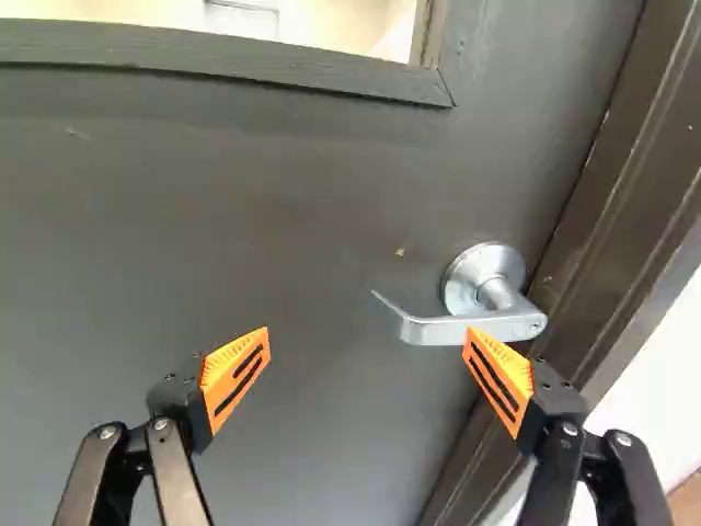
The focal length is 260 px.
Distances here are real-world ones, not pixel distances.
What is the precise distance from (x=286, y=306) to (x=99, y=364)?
0.17m

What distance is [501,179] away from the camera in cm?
22.3

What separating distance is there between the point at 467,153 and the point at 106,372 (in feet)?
1.21

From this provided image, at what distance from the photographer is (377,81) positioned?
170 mm

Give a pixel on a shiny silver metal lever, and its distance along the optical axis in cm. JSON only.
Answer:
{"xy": [433, 332], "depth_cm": 19.3}

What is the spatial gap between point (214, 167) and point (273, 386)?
0.22 meters

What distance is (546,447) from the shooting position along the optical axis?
96 mm

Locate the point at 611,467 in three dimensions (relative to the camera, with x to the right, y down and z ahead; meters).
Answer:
(0.094, 0.073, 0.093)

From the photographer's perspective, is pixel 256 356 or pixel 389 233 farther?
pixel 389 233

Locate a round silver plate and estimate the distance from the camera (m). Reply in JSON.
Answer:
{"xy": [462, 275], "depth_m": 0.248}

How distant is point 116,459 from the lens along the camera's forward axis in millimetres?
94

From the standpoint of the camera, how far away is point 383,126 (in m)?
0.19

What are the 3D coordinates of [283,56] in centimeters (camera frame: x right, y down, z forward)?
(-4.7, -13.1, 15.5)

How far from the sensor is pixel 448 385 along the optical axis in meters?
0.34

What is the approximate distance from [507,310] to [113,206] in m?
0.30

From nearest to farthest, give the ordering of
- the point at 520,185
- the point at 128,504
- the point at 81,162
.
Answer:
the point at 128,504
the point at 81,162
the point at 520,185

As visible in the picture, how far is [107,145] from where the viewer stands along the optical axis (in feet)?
0.54

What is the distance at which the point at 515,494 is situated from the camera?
33.1 cm

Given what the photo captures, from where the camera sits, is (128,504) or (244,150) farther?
(244,150)
